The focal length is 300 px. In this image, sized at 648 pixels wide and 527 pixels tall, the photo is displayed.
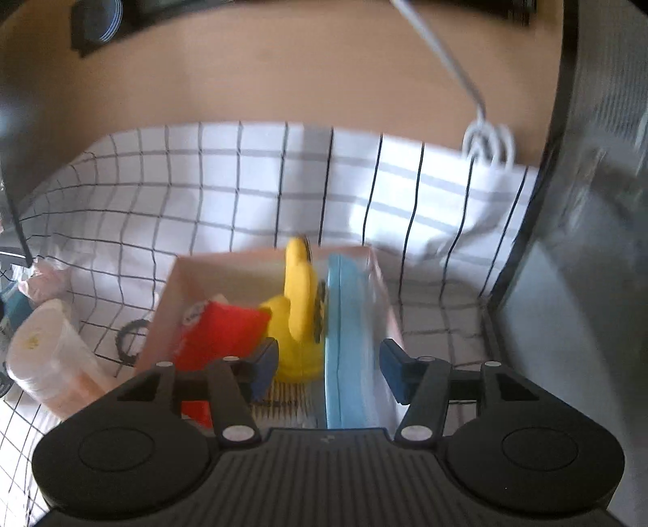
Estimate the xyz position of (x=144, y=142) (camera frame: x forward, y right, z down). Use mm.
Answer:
(277, -210, -156)

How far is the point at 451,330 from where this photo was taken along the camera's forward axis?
272 mm

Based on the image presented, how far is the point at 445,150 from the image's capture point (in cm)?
22.9

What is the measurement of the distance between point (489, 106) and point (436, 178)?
0.296 ft

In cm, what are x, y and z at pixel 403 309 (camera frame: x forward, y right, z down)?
(28.6, 7.5, 3.1)

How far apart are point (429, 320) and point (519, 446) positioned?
0.24 metres

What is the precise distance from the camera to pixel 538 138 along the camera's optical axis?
213mm

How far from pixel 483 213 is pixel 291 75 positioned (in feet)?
0.69

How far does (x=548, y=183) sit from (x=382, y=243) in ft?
0.55

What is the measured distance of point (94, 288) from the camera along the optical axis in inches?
11.54

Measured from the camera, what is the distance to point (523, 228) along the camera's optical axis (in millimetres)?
219

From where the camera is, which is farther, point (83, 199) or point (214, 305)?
point (83, 199)

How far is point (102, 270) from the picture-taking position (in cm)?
29.2

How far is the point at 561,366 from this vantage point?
15.8cm

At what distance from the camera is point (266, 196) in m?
0.29

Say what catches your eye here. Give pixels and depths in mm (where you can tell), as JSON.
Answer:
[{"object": "yellow soft toy", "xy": [298, 308], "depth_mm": 201}, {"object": "pale blue pleated face mask", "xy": [344, 345]}, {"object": "shallow pink cardboard box", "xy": [267, 256], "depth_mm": 280}, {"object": "red soft packet", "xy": [221, 330], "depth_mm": 219}]

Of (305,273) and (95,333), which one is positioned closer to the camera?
(305,273)
